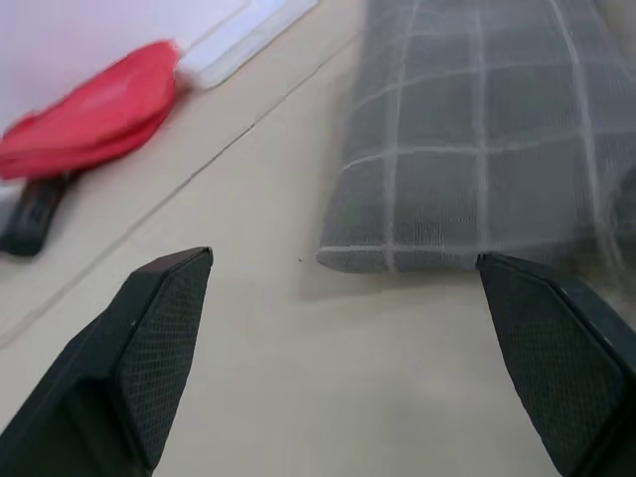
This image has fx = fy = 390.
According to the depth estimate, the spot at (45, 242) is 36.5 cm from the camera.
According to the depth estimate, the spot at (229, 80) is 41.9 cm from the camera.
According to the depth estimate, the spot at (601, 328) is 6.2 cm from the camera.
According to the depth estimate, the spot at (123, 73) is 49.0 cm from the camera.
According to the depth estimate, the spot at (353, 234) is 16.3 cm from the camera.
